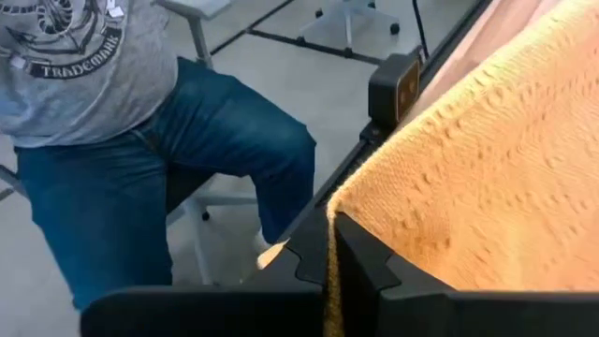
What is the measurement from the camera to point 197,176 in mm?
789

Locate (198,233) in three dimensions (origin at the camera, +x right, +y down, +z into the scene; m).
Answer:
(-0.354, 0.224, 1.067)

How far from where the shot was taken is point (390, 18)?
1931mm

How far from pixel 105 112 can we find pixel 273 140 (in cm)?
33.4

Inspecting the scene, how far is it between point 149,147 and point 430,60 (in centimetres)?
58.8

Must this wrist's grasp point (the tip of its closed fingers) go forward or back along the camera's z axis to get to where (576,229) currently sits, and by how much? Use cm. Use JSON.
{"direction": "forward", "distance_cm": 5.3}

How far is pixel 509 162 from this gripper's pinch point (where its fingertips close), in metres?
0.12

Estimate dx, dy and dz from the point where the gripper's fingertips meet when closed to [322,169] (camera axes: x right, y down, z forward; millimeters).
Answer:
(90, -20, 1205)

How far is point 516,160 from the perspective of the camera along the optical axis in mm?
163

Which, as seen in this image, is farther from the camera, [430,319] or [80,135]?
[80,135]

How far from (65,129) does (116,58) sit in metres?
0.17

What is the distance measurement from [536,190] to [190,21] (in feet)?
3.02

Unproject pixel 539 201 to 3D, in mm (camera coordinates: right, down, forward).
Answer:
(132, 17, 164)

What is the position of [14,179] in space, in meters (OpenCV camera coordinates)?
(-0.630, 0.020, 0.662)

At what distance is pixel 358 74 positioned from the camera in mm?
1702

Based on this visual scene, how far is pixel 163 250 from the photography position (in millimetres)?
693

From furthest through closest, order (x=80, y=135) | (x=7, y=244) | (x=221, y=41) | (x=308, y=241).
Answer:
(x=221, y=41) > (x=7, y=244) > (x=80, y=135) > (x=308, y=241)

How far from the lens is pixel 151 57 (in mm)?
610

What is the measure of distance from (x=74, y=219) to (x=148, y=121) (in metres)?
0.24

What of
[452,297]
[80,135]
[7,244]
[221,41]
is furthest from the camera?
[221,41]

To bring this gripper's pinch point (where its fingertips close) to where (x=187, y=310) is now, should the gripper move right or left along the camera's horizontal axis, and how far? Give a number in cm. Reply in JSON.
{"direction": "left", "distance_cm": 2.3}

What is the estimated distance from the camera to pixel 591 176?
0.17 meters

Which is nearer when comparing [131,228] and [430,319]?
[430,319]

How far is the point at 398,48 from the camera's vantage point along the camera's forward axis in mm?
1782

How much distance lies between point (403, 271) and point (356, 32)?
7.088ft

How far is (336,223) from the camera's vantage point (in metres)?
0.09

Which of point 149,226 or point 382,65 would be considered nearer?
point 382,65
